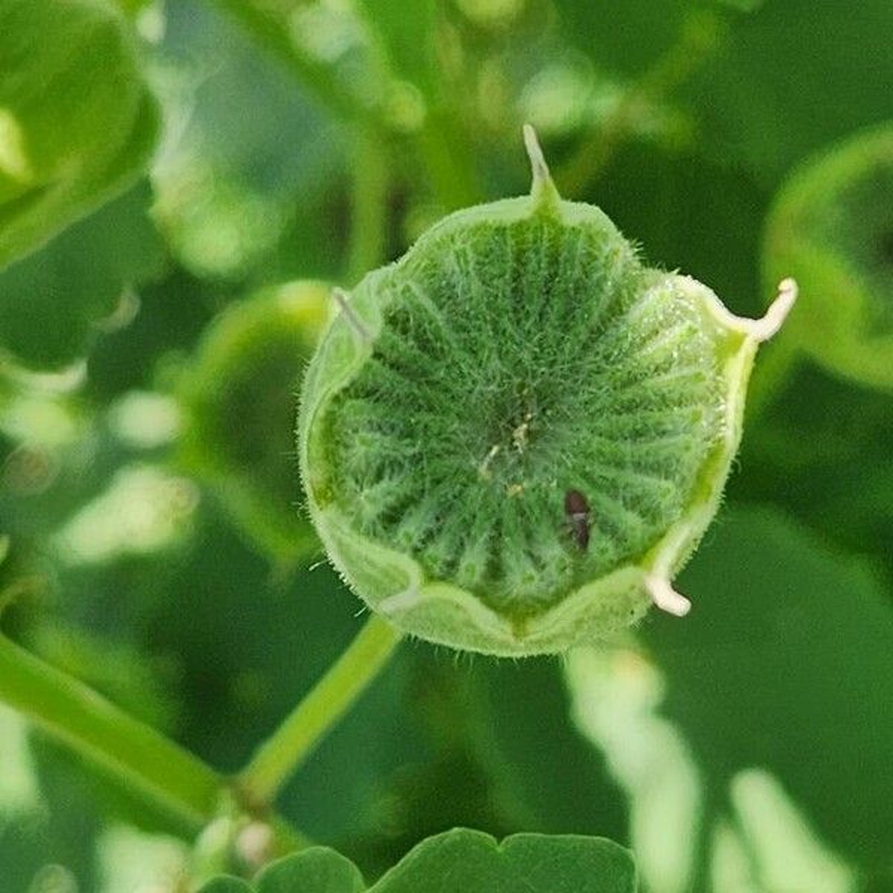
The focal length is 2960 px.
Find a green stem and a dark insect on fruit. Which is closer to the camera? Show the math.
Green stem: pixel (319, 710), depth: about 15.3 cm
Dark insect on fruit: pixel (578, 517), depth: about 12.7 cm
Compare the depths: 12.7 < 15.3
Closer to the camera: dark insect on fruit
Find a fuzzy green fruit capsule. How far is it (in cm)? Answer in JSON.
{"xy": [523, 427], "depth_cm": 12.7}
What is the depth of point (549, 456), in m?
0.13
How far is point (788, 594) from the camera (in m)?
0.17
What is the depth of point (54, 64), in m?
0.15
